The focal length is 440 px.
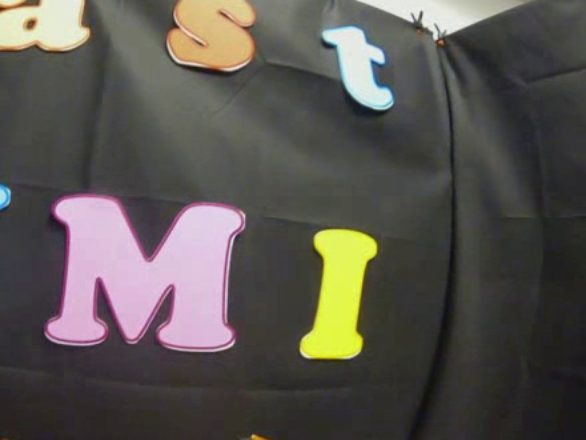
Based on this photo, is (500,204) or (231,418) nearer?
(231,418)

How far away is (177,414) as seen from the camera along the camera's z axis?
69.5 centimetres

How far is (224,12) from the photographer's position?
0.879m

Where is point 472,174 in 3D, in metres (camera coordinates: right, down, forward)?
(0.472, -0.141, 1.054)

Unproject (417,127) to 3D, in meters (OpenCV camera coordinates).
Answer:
(0.326, -0.261, 1.046)

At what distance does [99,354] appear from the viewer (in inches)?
25.91

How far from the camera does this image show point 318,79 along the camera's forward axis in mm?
948

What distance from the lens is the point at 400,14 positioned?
1.145 metres

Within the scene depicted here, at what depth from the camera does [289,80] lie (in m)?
0.917

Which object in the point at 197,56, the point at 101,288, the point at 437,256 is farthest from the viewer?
the point at 437,256

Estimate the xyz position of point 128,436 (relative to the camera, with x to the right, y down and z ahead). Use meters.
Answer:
(-0.266, 0.445, 0.648)

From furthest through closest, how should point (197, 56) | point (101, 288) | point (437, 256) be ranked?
1. point (437, 256)
2. point (197, 56)
3. point (101, 288)

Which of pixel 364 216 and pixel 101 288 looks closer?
pixel 101 288

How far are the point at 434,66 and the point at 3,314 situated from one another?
1.254 metres

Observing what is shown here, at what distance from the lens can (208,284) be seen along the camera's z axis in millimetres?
762

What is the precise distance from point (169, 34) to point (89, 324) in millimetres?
683

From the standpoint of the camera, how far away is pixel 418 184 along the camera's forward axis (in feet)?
3.349

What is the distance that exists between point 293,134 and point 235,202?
0.219 m

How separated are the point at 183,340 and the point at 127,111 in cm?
49.3

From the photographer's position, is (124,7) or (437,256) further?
(437,256)

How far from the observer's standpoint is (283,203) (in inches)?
33.62

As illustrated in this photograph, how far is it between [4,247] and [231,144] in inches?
18.64

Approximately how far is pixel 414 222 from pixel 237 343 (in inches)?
20.14
